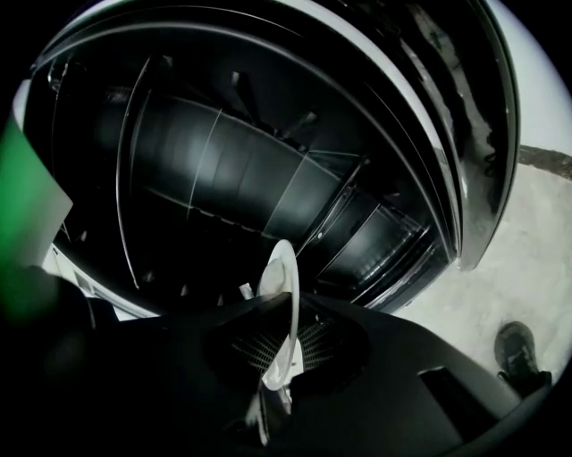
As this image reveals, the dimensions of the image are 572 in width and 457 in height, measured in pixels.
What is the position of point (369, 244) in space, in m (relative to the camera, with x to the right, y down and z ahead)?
(0.225, 0.045, 0.359)

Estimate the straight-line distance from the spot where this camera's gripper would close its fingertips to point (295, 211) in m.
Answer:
0.322

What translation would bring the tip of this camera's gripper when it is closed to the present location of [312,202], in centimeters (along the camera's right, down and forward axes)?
(6.9, -13.3, 29.4)

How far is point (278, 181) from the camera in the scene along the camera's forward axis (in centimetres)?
35.8

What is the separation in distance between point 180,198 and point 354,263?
0.568m

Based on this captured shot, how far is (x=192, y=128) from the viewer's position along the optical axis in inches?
9.83

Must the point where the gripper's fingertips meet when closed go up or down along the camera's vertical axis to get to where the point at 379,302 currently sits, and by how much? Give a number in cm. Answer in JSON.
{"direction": "down", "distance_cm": 17.4}

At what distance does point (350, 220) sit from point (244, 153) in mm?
329

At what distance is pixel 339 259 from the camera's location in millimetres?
374

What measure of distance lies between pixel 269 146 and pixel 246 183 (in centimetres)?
11.5

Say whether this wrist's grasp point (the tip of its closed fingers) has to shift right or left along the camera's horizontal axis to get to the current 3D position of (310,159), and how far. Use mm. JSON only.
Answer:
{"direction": "right", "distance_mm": 56}

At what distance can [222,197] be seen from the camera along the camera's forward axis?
0.358m

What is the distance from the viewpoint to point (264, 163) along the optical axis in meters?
0.329

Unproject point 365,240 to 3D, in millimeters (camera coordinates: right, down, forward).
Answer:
(207, 34, 350)

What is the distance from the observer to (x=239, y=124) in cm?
26.8

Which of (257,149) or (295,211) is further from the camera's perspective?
(295,211)

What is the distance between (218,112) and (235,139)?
0.082m

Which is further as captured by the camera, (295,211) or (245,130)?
(295,211)

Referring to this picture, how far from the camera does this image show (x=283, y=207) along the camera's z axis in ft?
1.308

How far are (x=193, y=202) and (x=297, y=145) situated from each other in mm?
333

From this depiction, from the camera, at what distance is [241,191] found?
358mm

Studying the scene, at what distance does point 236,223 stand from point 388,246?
19.04 inches

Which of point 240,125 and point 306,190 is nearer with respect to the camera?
point 240,125

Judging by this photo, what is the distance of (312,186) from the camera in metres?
0.376

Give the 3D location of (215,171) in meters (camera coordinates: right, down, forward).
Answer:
(-0.203, -0.152, 0.319)
